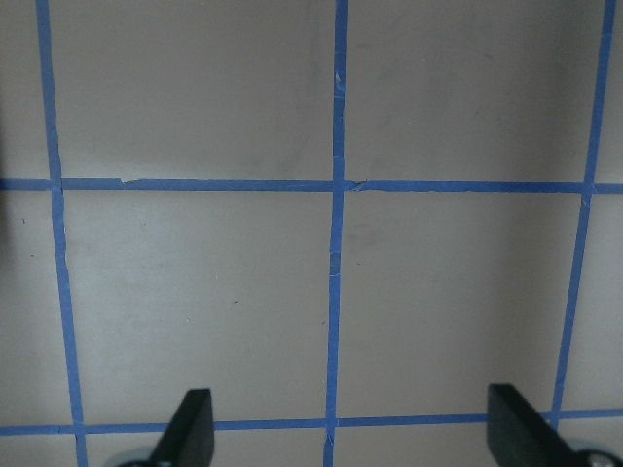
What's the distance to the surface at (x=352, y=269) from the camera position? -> 0.428 m.
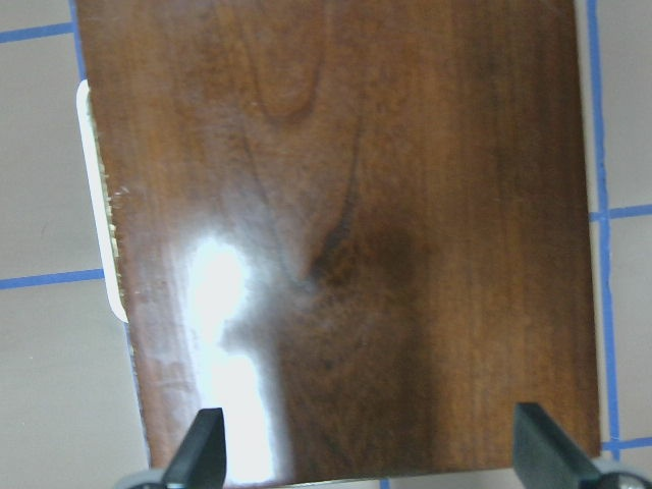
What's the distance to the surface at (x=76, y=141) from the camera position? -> 0.464 m.
